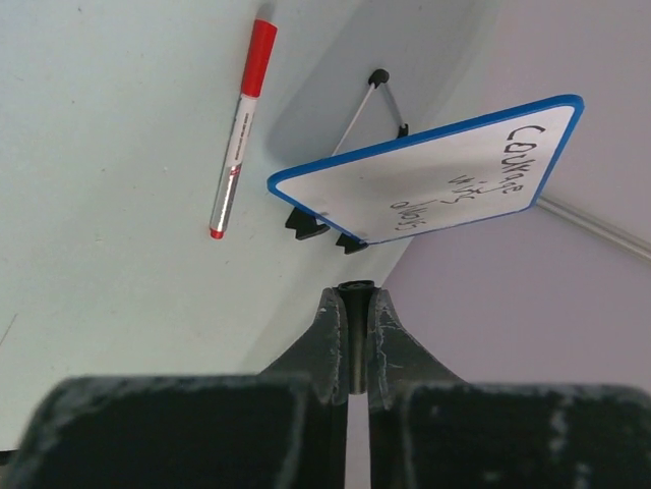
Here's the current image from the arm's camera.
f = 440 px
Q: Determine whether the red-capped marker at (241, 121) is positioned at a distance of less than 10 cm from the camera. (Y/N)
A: N
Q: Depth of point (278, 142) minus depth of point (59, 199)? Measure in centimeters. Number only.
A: 11.9
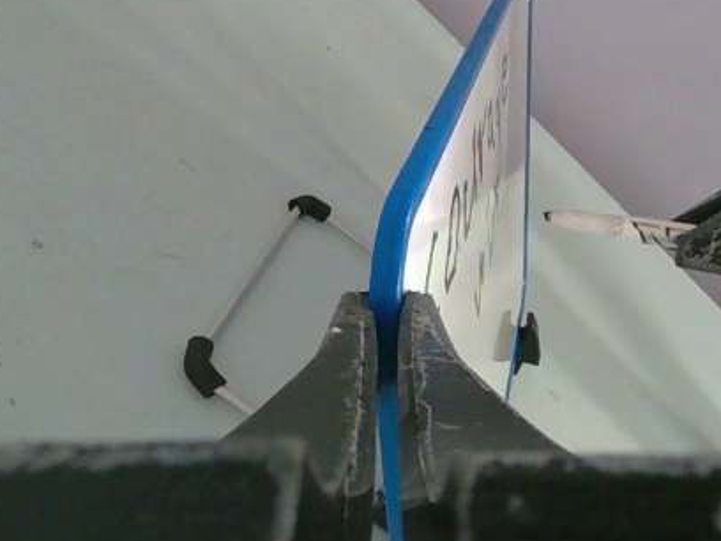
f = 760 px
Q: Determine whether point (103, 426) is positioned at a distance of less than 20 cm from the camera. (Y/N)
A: N
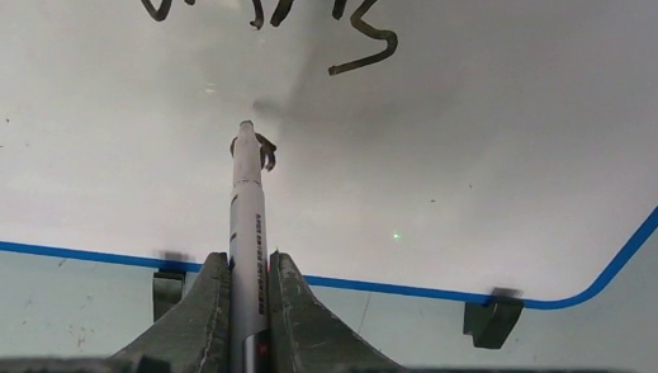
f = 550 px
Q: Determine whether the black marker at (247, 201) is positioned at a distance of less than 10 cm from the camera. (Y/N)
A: N
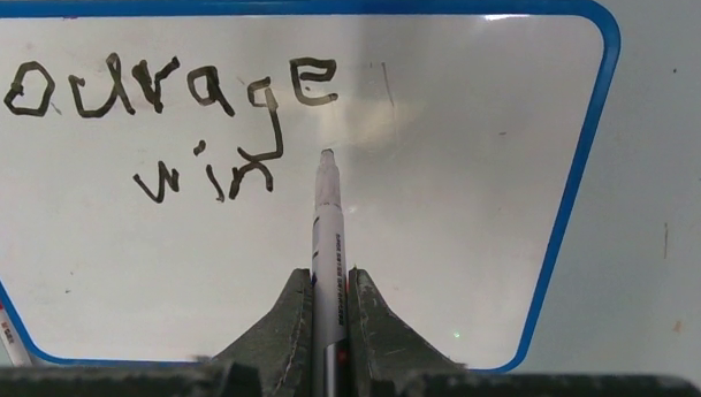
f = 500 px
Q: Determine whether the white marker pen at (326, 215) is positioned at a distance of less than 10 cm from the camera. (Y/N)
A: N
